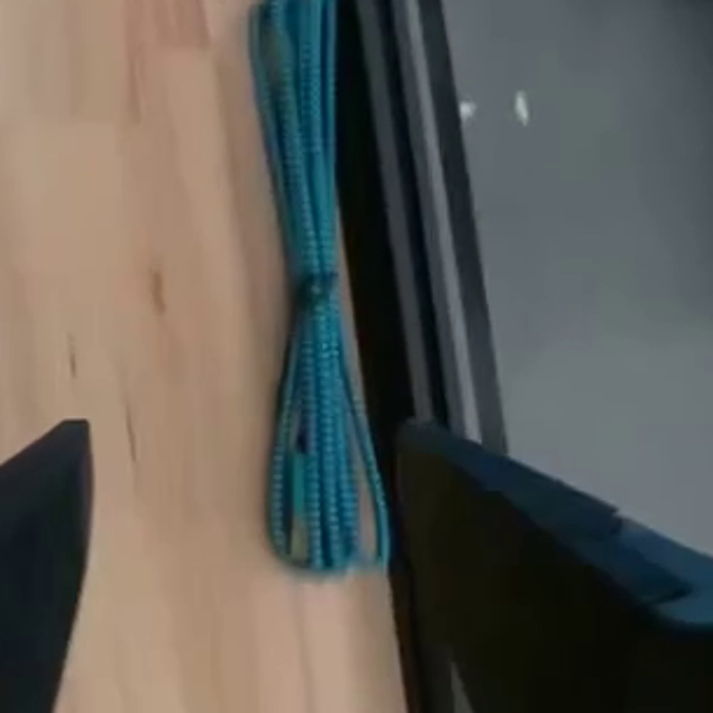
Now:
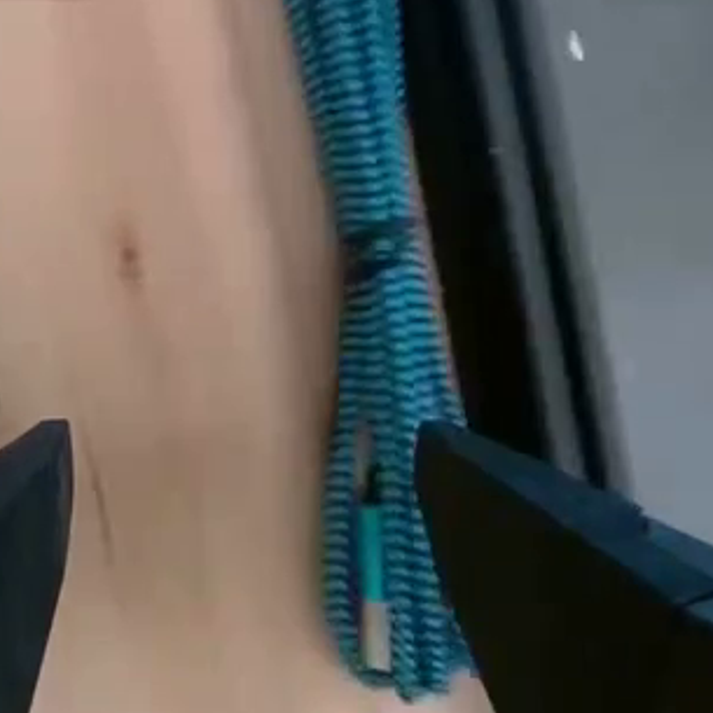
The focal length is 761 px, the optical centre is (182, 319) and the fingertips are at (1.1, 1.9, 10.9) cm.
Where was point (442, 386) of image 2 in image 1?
[348, 380]
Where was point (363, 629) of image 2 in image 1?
[290, 532]
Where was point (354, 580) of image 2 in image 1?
[286, 501]
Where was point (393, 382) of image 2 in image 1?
[318, 377]
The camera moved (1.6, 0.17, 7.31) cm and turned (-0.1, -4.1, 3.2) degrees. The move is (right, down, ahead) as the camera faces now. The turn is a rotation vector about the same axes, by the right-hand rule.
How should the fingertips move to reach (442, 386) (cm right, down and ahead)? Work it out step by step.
Match in image 1: (348, 380)
Lens distortion: small
Corrected for the turn = (348, 380) rotated by (0.1, 4.1, -3.2) degrees = (409, 369)
Shift in x = 409 - 442 = -33 px
Pixels from centre = 409 - 182 = 227 px
Depth = (focal length * move right - pixels from centre * move ahead) / shift = (761 * 1.6 - 227 * 7.31) / (-33) = (1217.6 - 1659.37) / (-33) = -441.77 / (-33) = 13.4 cm
Right of the camera = (x - centre x) * depth / focal length = (442 - 182) * 13.4 / 761 = 4.6 cm
Down from the camera = (y - centre y) * depth / focal length = (386 - 319) * 13.4 / 761 = 1.2 cm
From the fingertips = (right, down, depth) - fingertips = (4.6, 1.2, 13.4) - (1.1, 1.9, 10.9) = (3.5, -0.7, 2.5) cm
Would closing now pinch that exact spot? no
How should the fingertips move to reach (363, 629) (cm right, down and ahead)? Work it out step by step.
Match in image 1: (290, 532)
Lens distortion: small
Corrected for the turn = (290, 532) rotated by (0.1, 4.1, -3.2) degrees = (358, 525)
Shift in y = 525 - 629 = -104 px
Pixels from centre = 525 - 319 = 206 px
Depth = (focal length * move down - pixels from centre * move ahead) / shift = (761 * 0.17 - 206 * 7.31) / (-104) = (129.37 - 1505.86) / (-104) = -1376.49 / (-104) = 13.2 cm
Right of the camera = (x - centre x) * depth / focal length = (363 - 182) * 13.2 / 761 = 3.1 cm
Down from the camera = (y - centre y) * depth / focal length = (629 - 319) * 13.2 / 761 = 5.4 cm
From the fingertips = (right, down, depth) - fingertips = (3.1, 5.4, 13.2) - (1.1, 1.9, 10.9) = (2.0, 3.5, 2.3) cm
Would closing now pinch that exact spot? no
